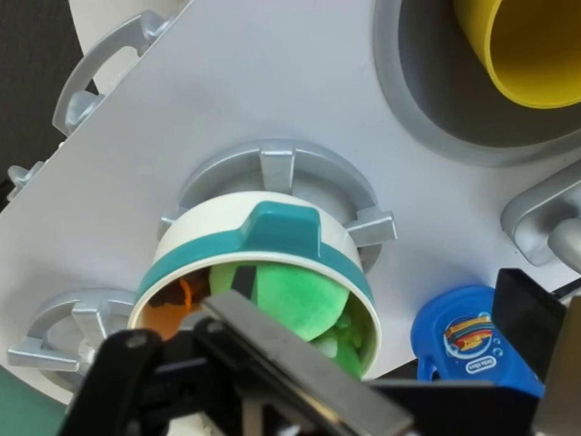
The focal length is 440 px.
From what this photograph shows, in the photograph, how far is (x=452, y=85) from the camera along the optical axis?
0.745 feet

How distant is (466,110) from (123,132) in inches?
7.23

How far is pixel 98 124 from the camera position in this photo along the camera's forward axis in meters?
0.236

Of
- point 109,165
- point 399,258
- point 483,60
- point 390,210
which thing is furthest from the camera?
point 399,258

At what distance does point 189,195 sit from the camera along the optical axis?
0.253 meters

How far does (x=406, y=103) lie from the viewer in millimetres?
232

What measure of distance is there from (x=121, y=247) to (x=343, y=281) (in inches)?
6.48

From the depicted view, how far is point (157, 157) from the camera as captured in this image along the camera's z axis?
0.249 m

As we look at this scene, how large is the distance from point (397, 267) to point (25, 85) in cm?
146.6

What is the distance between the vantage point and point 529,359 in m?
0.139

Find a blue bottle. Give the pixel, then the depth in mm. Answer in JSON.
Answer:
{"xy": [471, 345], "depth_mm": 273}

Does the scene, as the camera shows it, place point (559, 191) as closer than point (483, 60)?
No

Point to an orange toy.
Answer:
[164,319]

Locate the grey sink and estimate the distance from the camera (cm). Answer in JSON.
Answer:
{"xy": [391, 79], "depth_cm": 22.4}

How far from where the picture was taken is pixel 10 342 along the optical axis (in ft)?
1.116

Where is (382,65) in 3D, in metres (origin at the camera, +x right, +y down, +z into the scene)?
(0.045, -0.075, 0.220)

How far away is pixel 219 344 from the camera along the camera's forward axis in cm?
10.4

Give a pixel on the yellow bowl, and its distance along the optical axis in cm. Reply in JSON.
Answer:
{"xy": [569, 61], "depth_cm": 20.7}

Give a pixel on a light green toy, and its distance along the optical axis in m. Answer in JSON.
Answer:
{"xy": [297, 303], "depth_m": 0.193}

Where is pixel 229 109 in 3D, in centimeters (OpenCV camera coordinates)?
(-3.2, -5.7, 23.2)

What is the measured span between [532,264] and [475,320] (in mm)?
50

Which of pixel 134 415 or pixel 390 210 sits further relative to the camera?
pixel 390 210
